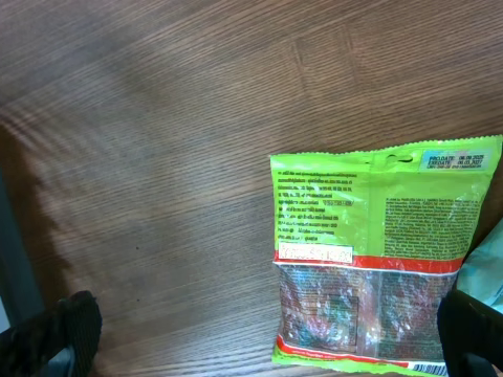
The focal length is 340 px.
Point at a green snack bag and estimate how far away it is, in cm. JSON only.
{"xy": [378, 207], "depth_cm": 21.8}
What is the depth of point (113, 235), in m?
0.276
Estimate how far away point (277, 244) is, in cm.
23.4
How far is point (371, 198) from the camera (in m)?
0.218
